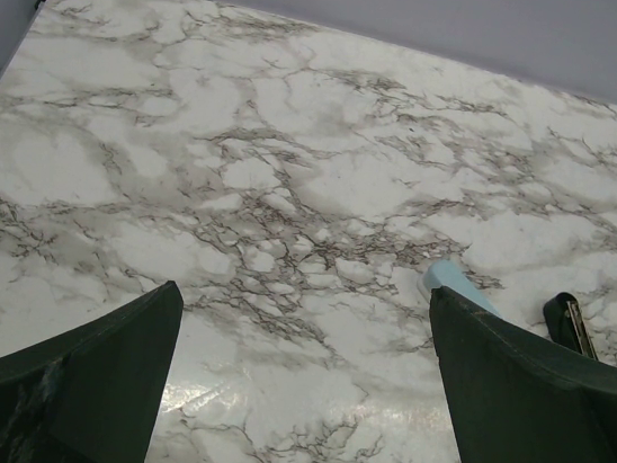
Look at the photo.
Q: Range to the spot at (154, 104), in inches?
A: That's 18.9 in.
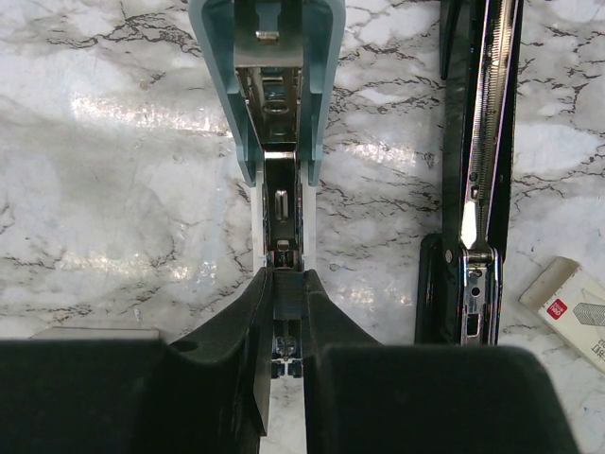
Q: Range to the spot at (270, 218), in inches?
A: That's 5.8 in.
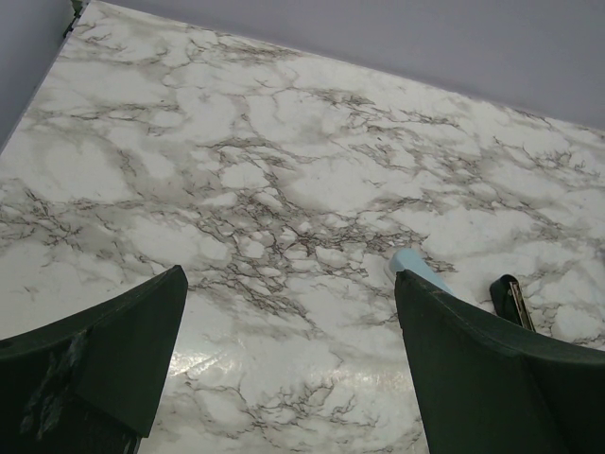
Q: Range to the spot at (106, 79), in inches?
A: That's 18.8 in.
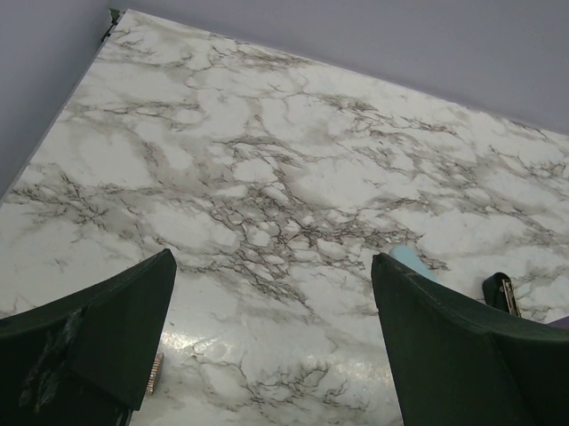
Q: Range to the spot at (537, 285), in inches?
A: That's 19.0 in.
